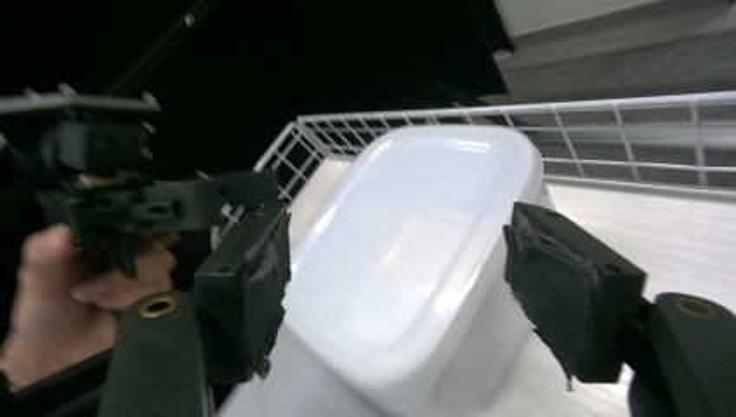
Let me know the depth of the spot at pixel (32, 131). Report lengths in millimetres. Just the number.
232
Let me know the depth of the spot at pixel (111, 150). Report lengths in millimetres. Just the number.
244
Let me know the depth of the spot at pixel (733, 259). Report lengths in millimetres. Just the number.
157
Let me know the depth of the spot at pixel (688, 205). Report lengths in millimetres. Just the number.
177
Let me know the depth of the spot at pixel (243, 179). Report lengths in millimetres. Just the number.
255
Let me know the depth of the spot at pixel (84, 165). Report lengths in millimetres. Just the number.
228
